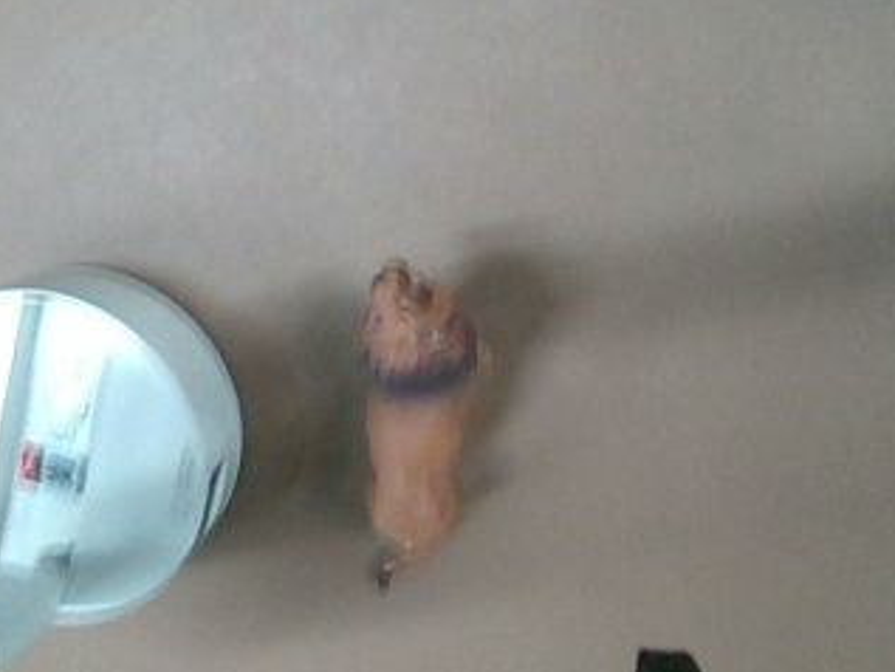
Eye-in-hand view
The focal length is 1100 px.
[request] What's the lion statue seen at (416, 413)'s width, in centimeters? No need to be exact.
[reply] Something like 3 cm.
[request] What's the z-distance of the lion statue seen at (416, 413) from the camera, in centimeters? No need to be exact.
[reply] Approximately 31 cm.
